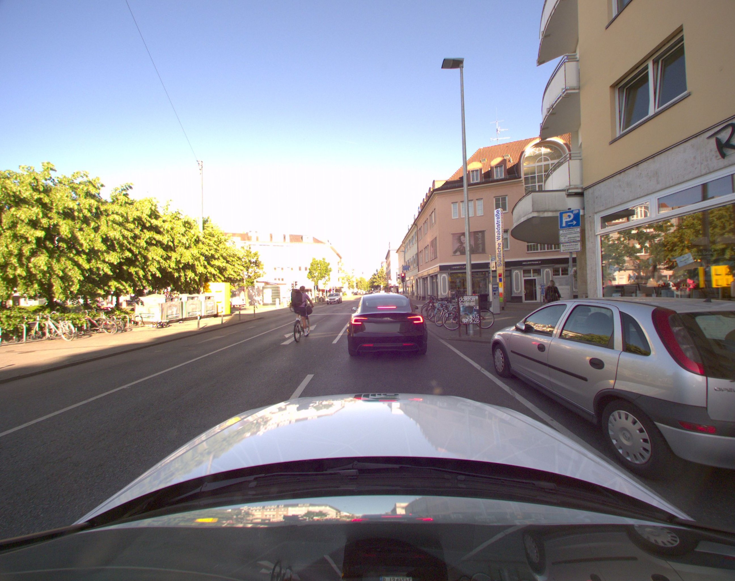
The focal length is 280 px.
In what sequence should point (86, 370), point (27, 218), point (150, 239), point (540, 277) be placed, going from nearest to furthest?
point (86, 370) → point (27, 218) → point (150, 239) → point (540, 277)

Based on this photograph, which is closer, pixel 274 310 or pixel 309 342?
pixel 309 342

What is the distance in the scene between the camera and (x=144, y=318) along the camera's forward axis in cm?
1415

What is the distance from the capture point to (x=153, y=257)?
14.2 meters

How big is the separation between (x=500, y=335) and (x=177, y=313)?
659 inches

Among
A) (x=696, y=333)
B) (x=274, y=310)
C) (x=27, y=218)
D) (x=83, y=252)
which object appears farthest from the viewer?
(x=274, y=310)

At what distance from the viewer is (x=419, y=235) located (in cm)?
3839

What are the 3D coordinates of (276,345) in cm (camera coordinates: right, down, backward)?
(-282, 164, -802)

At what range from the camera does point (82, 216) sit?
11.1 meters

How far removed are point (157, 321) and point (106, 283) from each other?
8.76 ft

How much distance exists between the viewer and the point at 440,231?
2728 centimetres

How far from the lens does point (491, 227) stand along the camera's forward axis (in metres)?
25.6

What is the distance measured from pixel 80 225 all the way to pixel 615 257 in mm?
19895

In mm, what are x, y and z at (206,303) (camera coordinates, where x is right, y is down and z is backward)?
(-10704, 936, -17750)

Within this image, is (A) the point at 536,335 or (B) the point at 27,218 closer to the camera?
(A) the point at 536,335

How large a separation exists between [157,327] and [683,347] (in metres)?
17.6

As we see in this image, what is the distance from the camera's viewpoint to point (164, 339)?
10395 mm

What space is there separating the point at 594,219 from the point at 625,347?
7.71 meters

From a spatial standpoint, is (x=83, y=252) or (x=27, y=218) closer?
(x=27, y=218)

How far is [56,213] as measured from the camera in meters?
10.8

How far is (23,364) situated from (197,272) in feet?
37.1

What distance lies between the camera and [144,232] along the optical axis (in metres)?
14.3

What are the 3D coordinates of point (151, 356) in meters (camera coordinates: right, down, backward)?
(-6.09, 1.84, -7.56)
